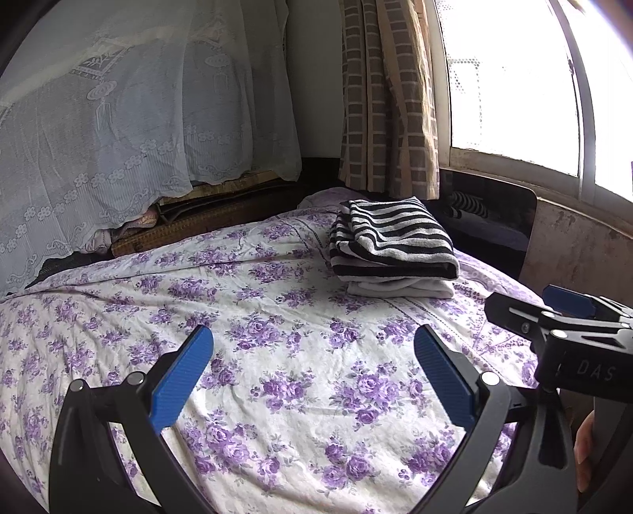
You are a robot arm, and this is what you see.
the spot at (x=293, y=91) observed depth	81 centimeters
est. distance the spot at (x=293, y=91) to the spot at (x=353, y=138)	45 centimeters
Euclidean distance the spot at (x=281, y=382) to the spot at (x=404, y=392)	13 centimeters
